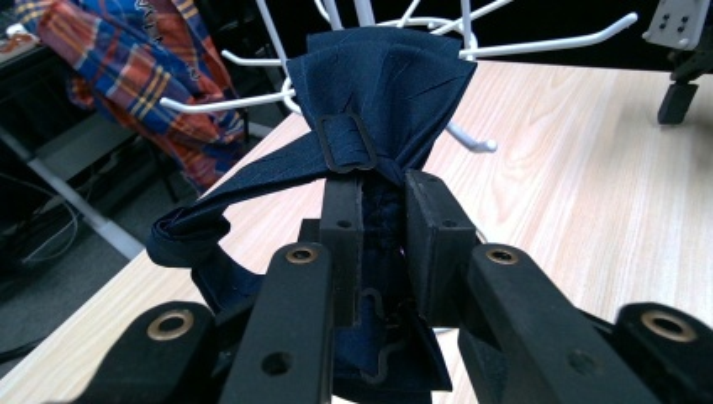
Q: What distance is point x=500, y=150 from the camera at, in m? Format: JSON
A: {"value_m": 0.417}
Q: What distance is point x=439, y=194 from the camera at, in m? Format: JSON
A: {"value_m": 0.096}
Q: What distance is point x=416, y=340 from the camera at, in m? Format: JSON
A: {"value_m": 0.110}
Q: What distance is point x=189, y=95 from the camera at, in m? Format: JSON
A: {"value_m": 0.925}
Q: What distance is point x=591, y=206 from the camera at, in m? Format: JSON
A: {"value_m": 0.339}
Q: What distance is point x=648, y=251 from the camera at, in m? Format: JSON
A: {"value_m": 0.298}
